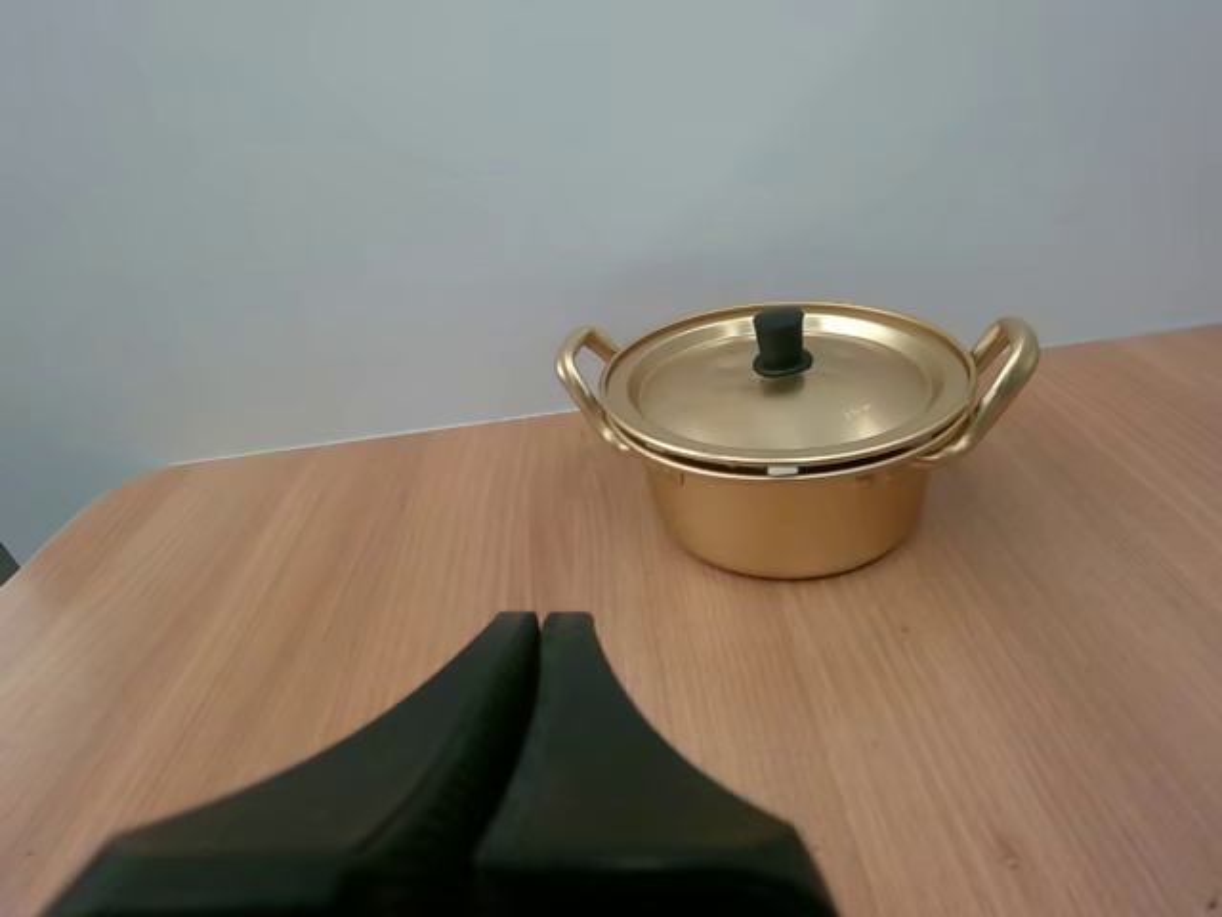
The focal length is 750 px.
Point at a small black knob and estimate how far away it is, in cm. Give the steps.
Position in the image: (778, 341)
Endpoints: (782, 306), (782, 379)
Span in pixels = 379 − 306 = 73 px
Actual span ≈ 3.2 cm
Depth = focal length × actual span / span in pixels = 750 × 3.2 / 73 = 32.9 cm
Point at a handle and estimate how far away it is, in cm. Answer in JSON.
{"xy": [1014, 363], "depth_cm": 29.2}
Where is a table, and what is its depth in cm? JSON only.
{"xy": [289, 572], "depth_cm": 39.1}
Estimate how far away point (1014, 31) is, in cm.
39.4
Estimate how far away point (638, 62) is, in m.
0.395
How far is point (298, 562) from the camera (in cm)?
39.6
